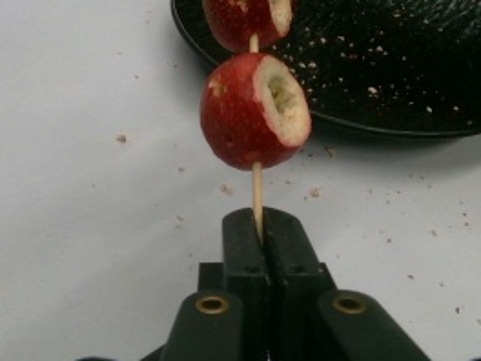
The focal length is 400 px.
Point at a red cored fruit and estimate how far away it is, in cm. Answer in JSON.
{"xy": [255, 115], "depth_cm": 8.2}
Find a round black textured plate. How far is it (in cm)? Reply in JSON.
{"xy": [414, 68], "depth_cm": 22.3}
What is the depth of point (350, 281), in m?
0.15
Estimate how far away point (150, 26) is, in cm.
24.0
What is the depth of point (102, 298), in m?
0.14
